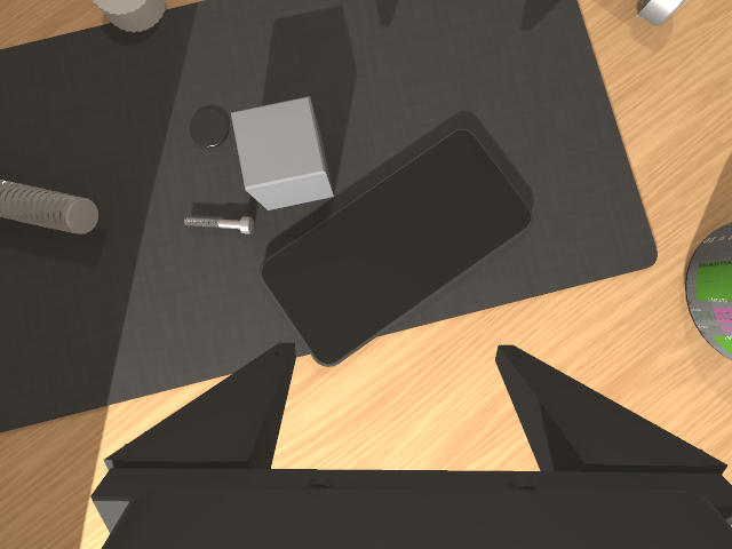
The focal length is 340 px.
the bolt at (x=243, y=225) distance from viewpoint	19.0 centimeters
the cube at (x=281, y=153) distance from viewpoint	16.2 centimeters
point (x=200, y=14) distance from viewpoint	20.9 centimeters
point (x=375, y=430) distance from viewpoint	19.3 centimeters
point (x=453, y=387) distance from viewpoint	19.4 centimeters
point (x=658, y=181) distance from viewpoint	20.2 centimeters
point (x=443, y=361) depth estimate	19.5 centimeters
